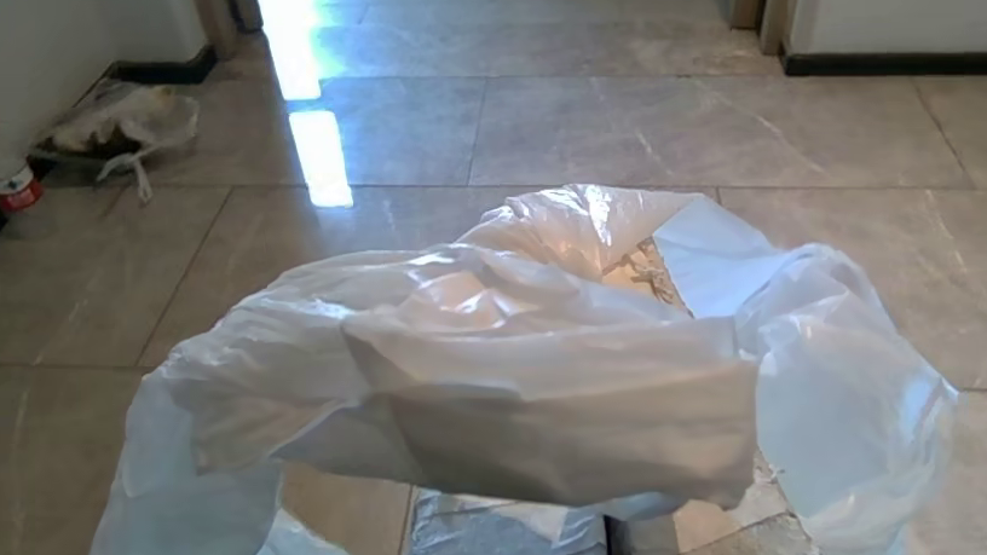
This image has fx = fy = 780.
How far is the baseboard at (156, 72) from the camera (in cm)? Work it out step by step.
True size ≈ 20.4 cm
Opposite edges: (121, 79), (217, 61)
Size in pixels = √((217 − 121)² + (79 − 61)²) = 98 px
Distance from the camera = focal length × true size ÷ size in pixels = 780 × 20.4 ÷ 98 = 162.4 cm
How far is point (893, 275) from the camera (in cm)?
110.6
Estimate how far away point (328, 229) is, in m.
1.256
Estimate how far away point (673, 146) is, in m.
1.377
